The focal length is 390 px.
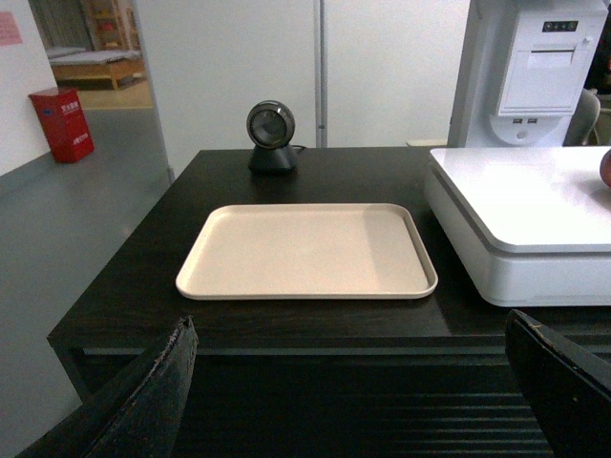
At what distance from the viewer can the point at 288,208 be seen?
1.994ft

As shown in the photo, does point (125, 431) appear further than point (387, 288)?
No

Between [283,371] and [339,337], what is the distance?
0.222ft

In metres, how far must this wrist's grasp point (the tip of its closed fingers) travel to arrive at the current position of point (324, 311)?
0.319

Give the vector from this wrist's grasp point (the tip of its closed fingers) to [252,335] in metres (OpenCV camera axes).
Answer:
(-0.072, 0.076, 0.285)

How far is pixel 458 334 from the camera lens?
0.376 m

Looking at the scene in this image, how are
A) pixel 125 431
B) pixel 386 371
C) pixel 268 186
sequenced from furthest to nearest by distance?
1. pixel 268 186
2. pixel 386 371
3. pixel 125 431

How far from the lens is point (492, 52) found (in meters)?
0.587

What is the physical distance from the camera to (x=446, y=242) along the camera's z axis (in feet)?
1.692

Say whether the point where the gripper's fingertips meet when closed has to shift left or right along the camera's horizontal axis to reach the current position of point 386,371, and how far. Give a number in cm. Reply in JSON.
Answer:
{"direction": "right", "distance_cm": 6.3}

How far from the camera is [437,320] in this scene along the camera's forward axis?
1.294 ft

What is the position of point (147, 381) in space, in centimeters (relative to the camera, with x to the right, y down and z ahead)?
(-3.4, 2.9, 7.7)

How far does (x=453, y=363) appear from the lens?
38.1 cm

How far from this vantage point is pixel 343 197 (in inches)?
25.51

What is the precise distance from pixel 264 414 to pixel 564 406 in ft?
1.277

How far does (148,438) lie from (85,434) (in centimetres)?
1.0

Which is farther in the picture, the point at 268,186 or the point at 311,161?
the point at 311,161

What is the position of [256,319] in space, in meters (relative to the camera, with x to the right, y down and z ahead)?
(-0.062, 0.086, 0.406)

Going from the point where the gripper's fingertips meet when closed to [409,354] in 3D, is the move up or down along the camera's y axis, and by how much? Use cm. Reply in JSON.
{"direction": "down", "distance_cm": 9.4}

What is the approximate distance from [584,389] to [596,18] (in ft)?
2.201

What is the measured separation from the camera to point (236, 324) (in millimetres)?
399

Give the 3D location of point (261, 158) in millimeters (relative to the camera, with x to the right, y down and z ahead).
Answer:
(-104, -154, 741)

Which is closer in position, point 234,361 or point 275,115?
point 234,361

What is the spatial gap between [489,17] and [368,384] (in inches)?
21.82

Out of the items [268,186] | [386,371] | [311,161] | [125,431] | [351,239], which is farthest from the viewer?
[311,161]

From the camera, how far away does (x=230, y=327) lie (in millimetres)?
395

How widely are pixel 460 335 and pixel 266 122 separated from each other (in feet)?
1.701
